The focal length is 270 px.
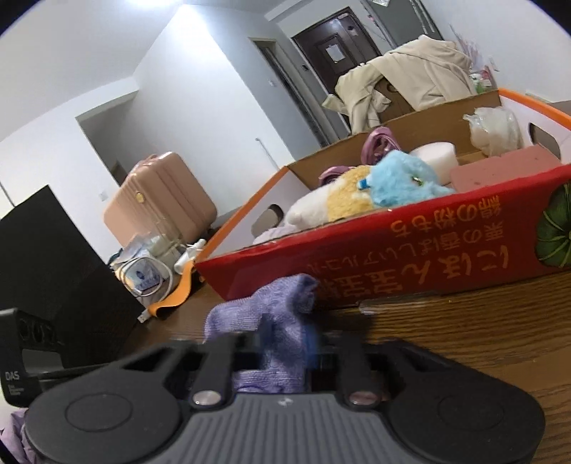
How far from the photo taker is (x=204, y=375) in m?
0.065

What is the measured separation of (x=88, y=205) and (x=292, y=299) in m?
2.918

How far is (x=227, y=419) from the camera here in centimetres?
4.8

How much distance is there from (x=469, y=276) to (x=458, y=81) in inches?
34.44

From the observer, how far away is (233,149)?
112.96 inches

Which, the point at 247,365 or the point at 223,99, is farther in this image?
the point at 223,99

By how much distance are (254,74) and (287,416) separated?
3209 mm

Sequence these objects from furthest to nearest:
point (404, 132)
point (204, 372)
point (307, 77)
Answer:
point (307, 77) > point (404, 132) > point (204, 372)

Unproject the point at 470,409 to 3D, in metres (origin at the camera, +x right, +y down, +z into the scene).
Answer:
(0.043, 0.036, 0.044)

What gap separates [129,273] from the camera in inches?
21.80

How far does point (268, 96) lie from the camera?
2581 millimetres

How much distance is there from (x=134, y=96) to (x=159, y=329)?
387.7 cm

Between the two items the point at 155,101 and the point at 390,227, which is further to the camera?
the point at 155,101

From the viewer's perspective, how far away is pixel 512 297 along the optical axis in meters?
0.111

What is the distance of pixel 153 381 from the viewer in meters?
0.056

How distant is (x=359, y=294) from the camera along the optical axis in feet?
0.565

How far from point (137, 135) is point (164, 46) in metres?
1.484

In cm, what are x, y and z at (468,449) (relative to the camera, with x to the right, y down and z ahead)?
(3.6, 3.8, 3.3)

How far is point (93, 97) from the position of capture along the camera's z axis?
2.150 m

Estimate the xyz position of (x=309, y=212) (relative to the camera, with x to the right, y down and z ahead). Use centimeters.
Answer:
(2.2, -4.4, 25.2)

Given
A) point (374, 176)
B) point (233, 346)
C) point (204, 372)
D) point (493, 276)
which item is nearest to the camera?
point (204, 372)

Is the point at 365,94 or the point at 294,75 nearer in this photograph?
the point at 365,94

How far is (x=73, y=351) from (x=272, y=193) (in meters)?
0.399
